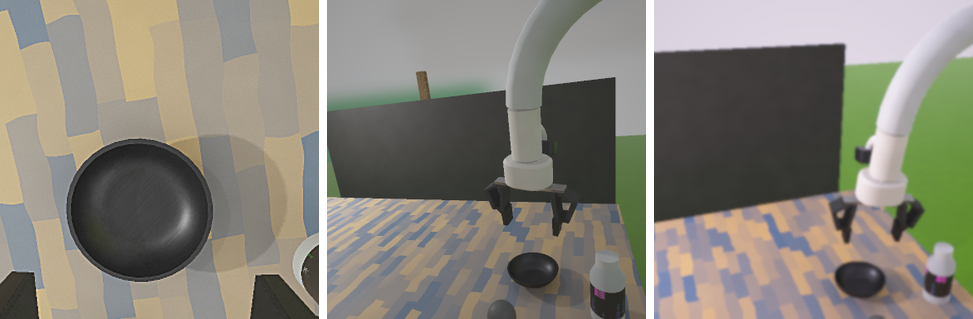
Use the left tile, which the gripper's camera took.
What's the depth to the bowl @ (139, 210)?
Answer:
About 22.0 centimeters
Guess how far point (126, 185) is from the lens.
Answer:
About 21.9 centimeters
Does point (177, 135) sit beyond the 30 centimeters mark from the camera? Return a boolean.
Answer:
False
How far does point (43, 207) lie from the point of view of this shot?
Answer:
About 22.5 centimeters
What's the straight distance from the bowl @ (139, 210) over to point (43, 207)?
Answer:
About 6.9 centimeters
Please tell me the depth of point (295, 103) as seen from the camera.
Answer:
About 21.7 centimeters
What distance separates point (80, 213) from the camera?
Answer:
About 20.8 centimeters
